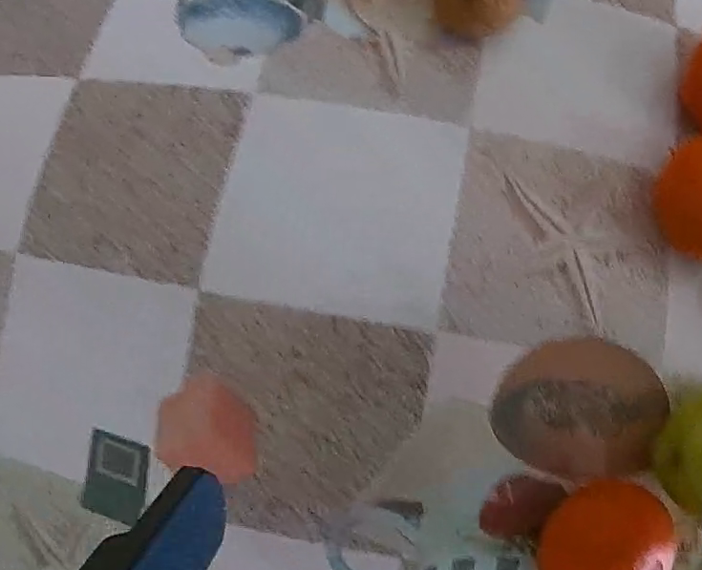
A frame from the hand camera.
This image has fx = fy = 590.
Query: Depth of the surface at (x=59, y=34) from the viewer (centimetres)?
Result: 18.4
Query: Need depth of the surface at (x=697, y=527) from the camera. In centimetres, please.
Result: 14.1
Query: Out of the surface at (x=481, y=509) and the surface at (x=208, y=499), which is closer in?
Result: surface at (x=208, y=499)
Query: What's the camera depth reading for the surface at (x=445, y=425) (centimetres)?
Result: 15.2
